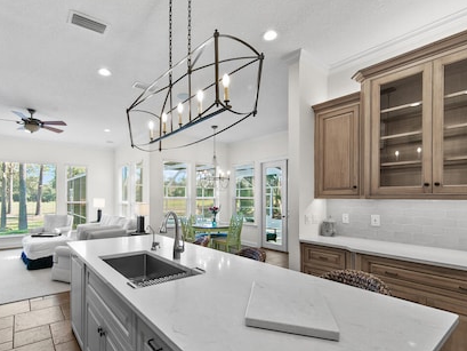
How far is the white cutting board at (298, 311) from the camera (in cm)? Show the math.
Edges: (244, 313), (339, 328)
Physical size: about 36.6 cm
Apparent size = sqrt((339 - 244)^2 + (328 - 313)^2) = 96 px
Focal length: about 260 px
Depth = focal length * physical size / apparent size = 260 * 36.6 / 96 = 99.1 cm
